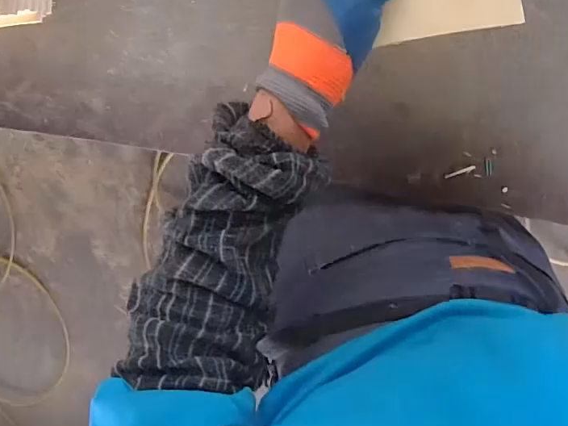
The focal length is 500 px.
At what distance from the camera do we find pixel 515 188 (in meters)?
0.552

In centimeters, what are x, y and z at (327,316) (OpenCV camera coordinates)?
(3.6, 8.8, 42.0)

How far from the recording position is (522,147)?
21.03 inches

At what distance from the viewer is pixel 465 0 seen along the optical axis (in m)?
0.318

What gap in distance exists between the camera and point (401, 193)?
22.84 inches

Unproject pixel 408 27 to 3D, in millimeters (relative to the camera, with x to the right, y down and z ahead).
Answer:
(85, -136, 334)

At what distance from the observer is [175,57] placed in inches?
21.08

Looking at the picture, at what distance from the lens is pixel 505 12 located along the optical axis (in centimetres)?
31.3

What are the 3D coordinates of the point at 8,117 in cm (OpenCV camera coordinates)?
(-37.6, -12.7, 58.5)

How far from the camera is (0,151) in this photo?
1.421m

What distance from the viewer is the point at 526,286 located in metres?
0.385

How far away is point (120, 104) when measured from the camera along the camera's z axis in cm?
56.2
